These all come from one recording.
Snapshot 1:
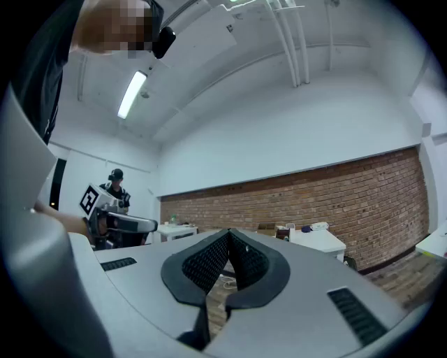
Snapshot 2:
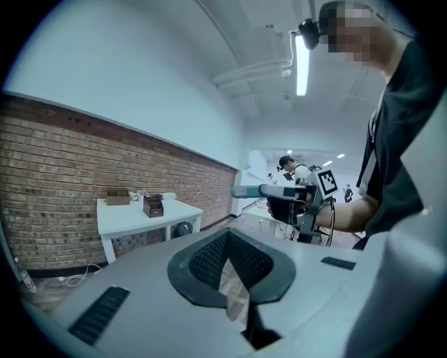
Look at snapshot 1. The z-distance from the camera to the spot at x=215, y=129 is 1.82 meters.
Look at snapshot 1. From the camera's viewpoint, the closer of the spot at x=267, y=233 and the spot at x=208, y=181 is the spot at x=267, y=233.
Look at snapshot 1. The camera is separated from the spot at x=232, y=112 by 1.70 meters.
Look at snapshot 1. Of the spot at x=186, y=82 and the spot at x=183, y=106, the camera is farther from the spot at x=183, y=106.
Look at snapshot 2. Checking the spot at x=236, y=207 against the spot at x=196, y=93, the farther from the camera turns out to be the spot at x=236, y=207.
